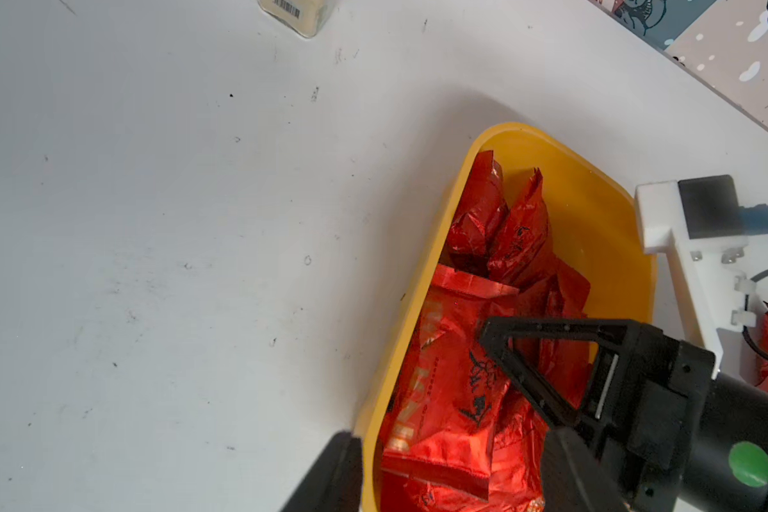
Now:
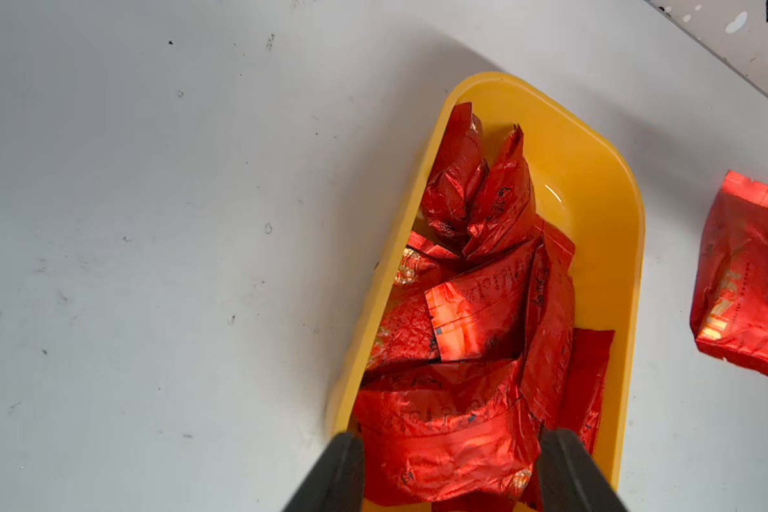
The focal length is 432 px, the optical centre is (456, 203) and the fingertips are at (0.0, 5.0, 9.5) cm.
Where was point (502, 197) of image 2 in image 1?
[521, 236]
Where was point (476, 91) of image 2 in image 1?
[498, 139]
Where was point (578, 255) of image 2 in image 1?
[592, 293]
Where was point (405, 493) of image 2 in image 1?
out of view
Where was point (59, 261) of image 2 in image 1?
[131, 284]
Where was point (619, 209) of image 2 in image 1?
[631, 251]
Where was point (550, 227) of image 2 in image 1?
[565, 266]
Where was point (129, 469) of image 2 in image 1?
[179, 476]
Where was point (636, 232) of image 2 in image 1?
[647, 273]
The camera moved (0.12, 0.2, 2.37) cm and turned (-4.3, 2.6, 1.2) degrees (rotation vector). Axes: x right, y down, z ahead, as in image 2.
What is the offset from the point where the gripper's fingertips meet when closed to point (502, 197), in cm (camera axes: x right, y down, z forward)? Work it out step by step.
Same point in image 1: (521, 236)
Lens distortion: small
Corrected for the turn = (521, 236) rotated by (4.3, -2.6, -1.2) degrees = (501, 202)
Disparity in y = 202 − 197 = 5 px, too small to triangulate
Depth by eye ≈ 26.9 cm
Right of the camera = (x − centre x) × depth ÷ focal length = (502 − 456) × 26.9 ÷ 432 = 2.9 cm
Down from the camera = (y − centre y) × depth ÷ focal length = (197 − 203) × 26.9 ÷ 432 = -0.4 cm
Offset = (right, down, depth) − fingertips = (2.9, -0.4, 26.9) − (0.0, 5.0, 9.5) = (2.9, -5.4, 17.4) cm
Would the fingertips close on that exact spot? no
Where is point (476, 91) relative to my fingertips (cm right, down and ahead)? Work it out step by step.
Same point in image 1: (498, 139)
Lens distortion: small, but non-square pixels can throw off triangulation
Depth by eye ≈ 25.7 cm
Right of the camera ≈ 1.2 cm
Down from the camera ≈ -6.2 cm
Offset = (right, down, depth) − fingertips = (1.2, -6.2, 25.7) − (0.0, 5.0, 9.5) = (1.2, -11.2, 16.2) cm
Would the fingertips close on that exact spot? no
